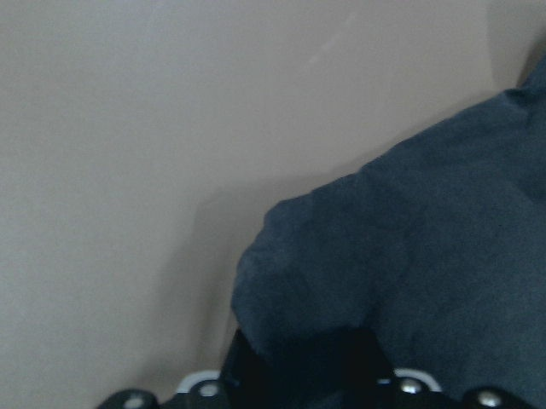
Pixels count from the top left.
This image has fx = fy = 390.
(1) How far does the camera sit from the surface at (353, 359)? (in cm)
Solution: About 15.1 centimetres
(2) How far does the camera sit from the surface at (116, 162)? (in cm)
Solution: About 15.2 centimetres
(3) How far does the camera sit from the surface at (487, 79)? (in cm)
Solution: About 23.8 centimetres
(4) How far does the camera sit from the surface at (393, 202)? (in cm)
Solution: About 18.5 centimetres
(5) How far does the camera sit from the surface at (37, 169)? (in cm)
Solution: About 14.5 centimetres
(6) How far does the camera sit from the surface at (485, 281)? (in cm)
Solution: About 18.0 centimetres
